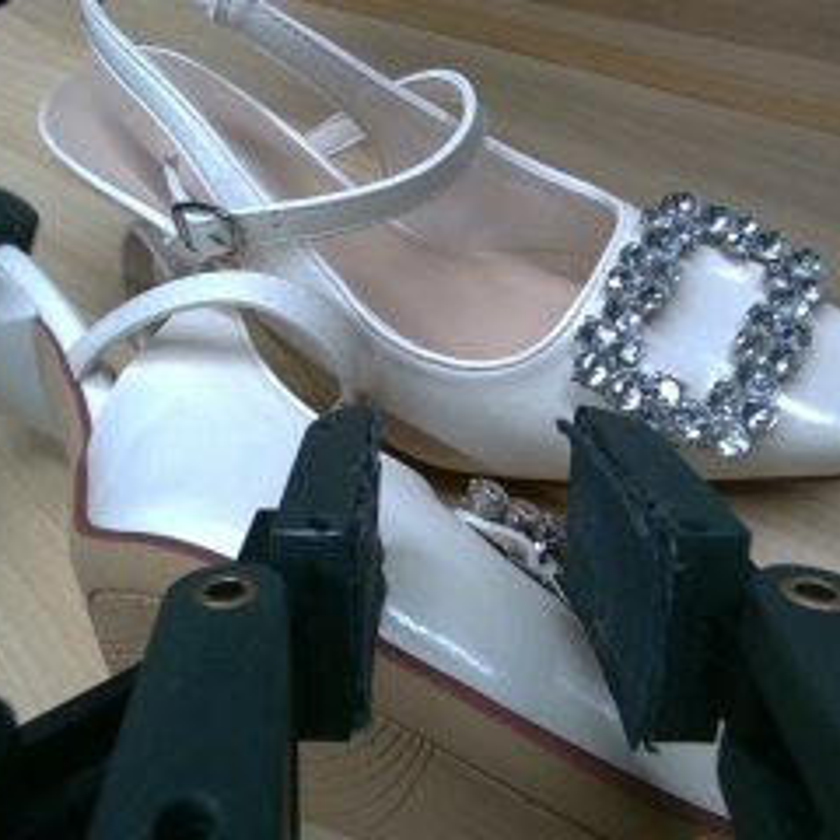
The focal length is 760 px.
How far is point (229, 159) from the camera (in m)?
0.169
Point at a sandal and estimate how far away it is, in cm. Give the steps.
Location: (540, 299)
Edge pixels: (387, 435), (524, 155)
Apparent size = sqrt((524 - 387)**2 + (435 - 155)**2) = 312 px
Real size ~ 7.7 cm
Distance from the camera = focal length * real size / apparent size = 760 * 7.7 / 312 = 18.8 cm
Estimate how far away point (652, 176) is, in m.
0.241
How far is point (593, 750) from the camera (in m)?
0.088
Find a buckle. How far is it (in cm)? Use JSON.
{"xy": [225, 236], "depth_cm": 16.2}
